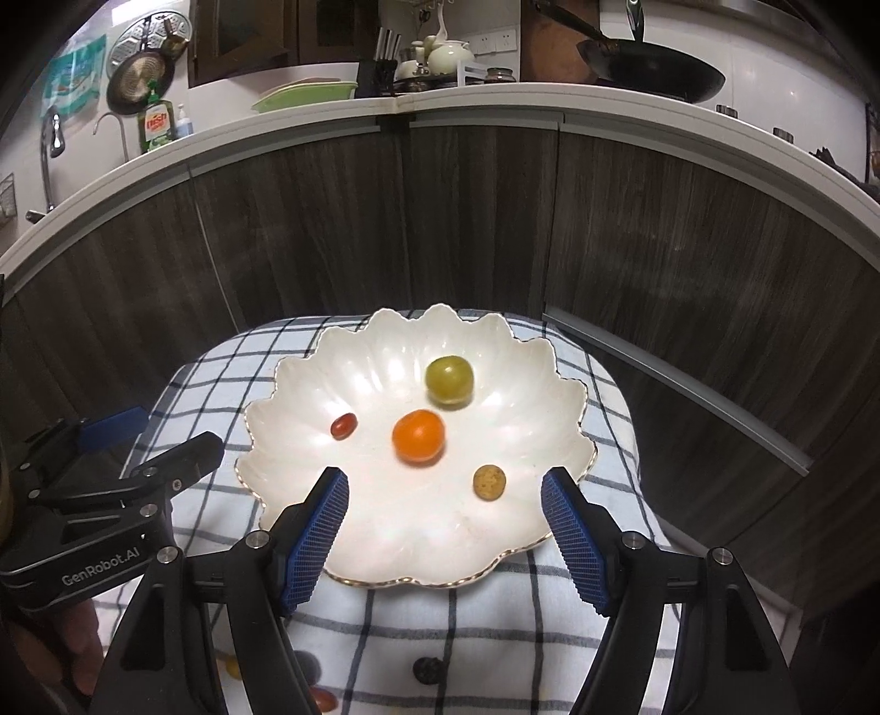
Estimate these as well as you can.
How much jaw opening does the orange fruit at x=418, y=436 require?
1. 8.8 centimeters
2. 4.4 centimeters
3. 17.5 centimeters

2

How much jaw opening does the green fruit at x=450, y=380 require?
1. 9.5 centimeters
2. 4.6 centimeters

2

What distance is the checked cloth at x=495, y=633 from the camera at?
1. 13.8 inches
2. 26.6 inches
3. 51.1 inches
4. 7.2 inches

4

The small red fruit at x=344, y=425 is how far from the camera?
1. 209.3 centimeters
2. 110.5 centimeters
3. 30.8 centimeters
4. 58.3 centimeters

3

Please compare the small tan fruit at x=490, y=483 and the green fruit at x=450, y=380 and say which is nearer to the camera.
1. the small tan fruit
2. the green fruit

1

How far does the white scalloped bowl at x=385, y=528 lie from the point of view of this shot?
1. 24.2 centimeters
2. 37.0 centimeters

1

